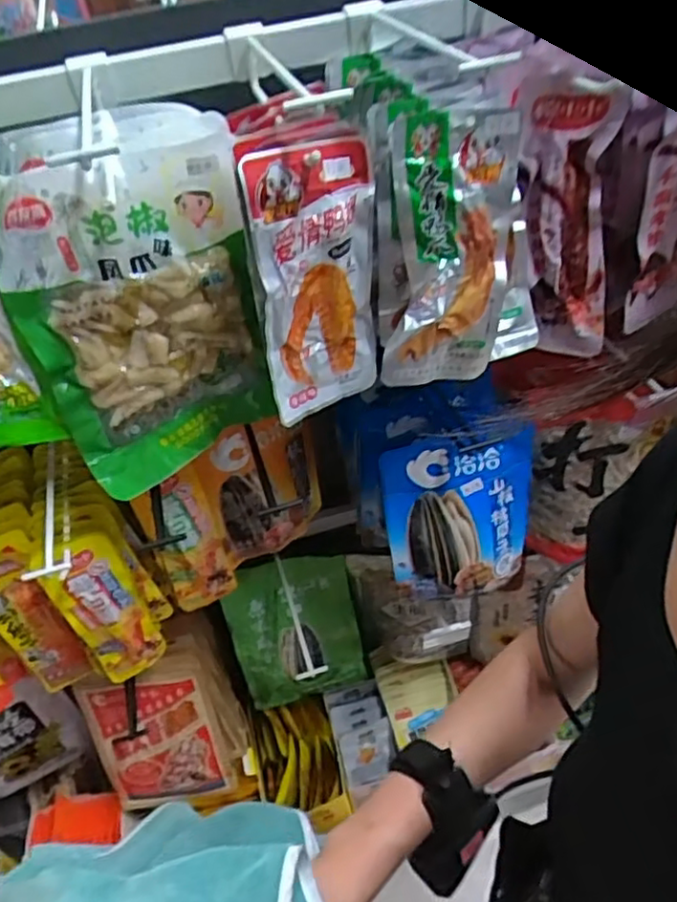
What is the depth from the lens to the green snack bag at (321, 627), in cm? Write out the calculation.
Edge pixels: (271, 561), (311, 695)
Real size across the view ~ 20.2 cm
Size in the image = sqrt((311 - 271)**2 + (695 - 561)**2) = 140 px
Focal length ~ 680 px
Depth = focal length * real size / size in the image = 680 * 20.2 / 140 = 98.1 cm
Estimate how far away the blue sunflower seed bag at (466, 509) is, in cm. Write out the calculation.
Edge pixels: (449, 436), (449, 595)
Real size across the view ~ 16.3 cm
Size in the image = 595 - 436 = 159 px
Depth = focal length * real size / size in the image = 680 * 16.3 / 159 = 69.7 cm
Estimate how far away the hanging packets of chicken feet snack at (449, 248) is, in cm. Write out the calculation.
Edge pixels: (456, 108), (446, 381)
Real size across the view ~ 19.0 cm
Size in the image = sqrt((456 - 446)**2 + (381 - 108)**2) = 273 px
Depth = focal length * real size / size in the image = 680 * 19.0 / 273 = 47.3 cm
